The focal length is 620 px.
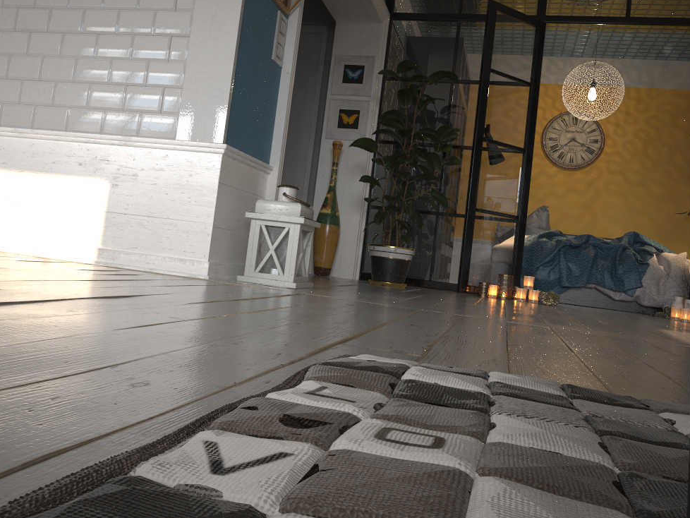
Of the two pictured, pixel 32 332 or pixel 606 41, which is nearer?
pixel 32 332

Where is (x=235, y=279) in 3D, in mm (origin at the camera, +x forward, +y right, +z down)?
(2968, -518, 97)

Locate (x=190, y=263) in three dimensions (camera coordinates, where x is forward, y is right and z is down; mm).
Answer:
(2736, -673, 19)

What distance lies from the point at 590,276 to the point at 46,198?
424 cm

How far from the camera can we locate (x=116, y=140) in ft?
9.32

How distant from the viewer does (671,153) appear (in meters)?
7.27

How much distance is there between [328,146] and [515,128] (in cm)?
157

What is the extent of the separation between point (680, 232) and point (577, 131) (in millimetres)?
1658

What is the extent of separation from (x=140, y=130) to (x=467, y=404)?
2.51m

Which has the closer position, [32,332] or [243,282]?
[32,332]

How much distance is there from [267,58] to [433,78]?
75.0 inches

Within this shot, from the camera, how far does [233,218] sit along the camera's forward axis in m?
2.93

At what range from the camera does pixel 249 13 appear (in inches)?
111

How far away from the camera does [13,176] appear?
9.83 feet

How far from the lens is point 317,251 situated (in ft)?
16.6

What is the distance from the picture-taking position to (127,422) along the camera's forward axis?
546 millimetres

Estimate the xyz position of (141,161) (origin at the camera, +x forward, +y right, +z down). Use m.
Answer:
(2.83, -0.93, -0.44)

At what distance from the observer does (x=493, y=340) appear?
62.6 inches

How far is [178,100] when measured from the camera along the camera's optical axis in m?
2.77

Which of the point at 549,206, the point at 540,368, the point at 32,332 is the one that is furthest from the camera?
the point at 549,206

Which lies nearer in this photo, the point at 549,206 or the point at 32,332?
the point at 32,332

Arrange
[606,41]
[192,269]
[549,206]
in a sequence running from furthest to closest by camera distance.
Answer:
[549,206]
[606,41]
[192,269]

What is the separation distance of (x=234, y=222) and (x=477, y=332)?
154 cm
